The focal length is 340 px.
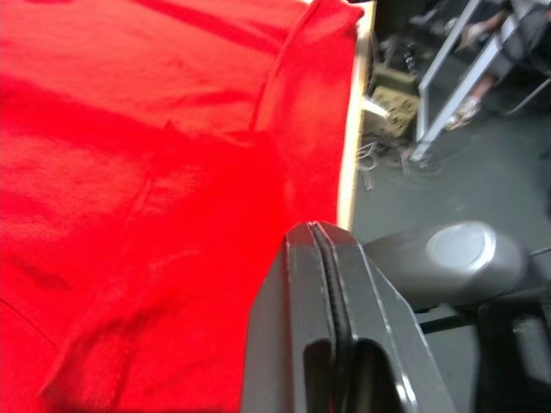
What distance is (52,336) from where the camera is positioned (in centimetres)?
11.3

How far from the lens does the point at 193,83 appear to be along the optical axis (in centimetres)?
23.1

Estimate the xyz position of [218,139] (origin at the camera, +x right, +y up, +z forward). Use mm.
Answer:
(-33, 38, 196)

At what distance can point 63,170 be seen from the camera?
164mm

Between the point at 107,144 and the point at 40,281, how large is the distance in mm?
79

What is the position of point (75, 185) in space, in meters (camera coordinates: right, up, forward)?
(-0.095, 0.010, 0.159)

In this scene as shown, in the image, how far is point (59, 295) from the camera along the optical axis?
124 millimetres

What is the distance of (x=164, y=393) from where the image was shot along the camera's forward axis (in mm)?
102

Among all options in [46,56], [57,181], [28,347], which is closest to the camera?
[28,347]

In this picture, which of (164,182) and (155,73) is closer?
(164,182)

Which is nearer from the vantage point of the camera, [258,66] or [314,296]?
[314,296]

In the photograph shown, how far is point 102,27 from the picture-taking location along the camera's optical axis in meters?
0.250

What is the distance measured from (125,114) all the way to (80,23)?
114 mm

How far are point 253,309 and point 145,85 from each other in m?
0.197

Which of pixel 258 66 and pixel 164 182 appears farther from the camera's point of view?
pixel 258 66

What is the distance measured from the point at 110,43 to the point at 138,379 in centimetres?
23.3

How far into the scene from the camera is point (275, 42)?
0.881 ft

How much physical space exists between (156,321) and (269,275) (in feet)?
0.215

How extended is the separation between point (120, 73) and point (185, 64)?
0.045m

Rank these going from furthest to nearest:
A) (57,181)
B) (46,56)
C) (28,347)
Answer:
(46,56) → (57,181) → (28,347)

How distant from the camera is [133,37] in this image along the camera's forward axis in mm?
251

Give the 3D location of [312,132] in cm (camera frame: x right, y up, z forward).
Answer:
(2.3, 4.6, 21.3)

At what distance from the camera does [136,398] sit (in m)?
0.101
